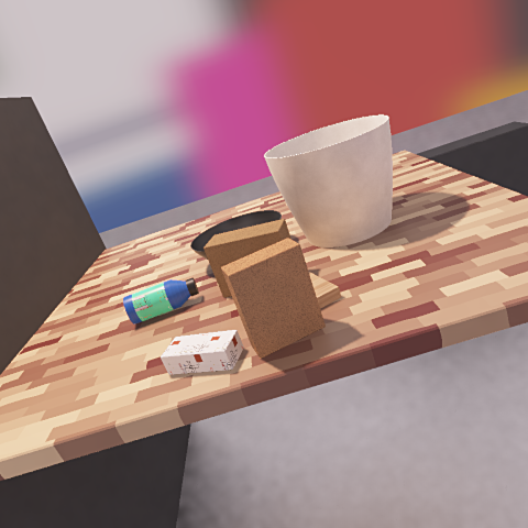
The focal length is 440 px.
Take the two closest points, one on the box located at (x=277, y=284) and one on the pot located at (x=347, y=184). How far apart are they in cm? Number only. 20
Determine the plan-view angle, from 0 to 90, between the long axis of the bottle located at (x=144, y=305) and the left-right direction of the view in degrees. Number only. 11
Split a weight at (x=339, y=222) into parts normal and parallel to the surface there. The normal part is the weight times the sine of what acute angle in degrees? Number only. 13
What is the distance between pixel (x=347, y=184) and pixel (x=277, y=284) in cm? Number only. 27
